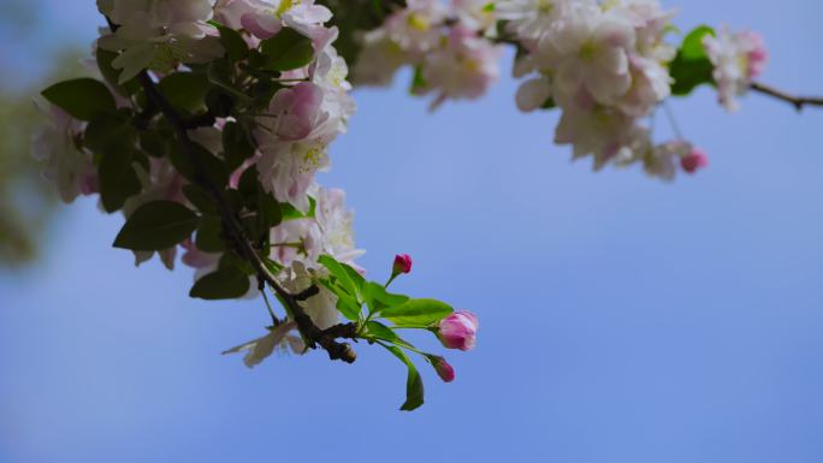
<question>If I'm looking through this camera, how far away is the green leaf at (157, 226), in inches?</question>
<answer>roughly 23.4 inches</answer>
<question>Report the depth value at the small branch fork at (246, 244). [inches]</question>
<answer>roughly 21.4 inches</answer>
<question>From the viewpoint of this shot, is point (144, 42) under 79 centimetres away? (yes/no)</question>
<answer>yes</answer>
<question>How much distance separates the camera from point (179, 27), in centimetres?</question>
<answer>roughly 53.7 centimetres</answer>
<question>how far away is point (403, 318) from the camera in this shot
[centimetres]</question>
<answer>roughly 53.3 centimetres</answer>
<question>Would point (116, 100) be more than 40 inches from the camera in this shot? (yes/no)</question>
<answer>no</answer>
